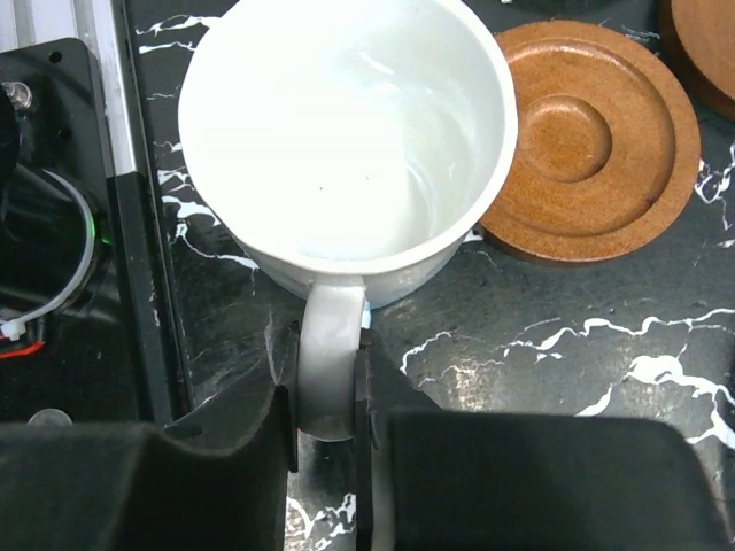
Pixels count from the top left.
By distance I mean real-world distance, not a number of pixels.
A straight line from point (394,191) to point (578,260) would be 8 cm long.
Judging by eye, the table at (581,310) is 21 cm from the camera.
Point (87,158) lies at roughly 22 cm from the camera.
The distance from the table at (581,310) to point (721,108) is 11 cm.
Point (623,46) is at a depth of 22 cm.
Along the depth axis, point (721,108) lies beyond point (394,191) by 3 cm.
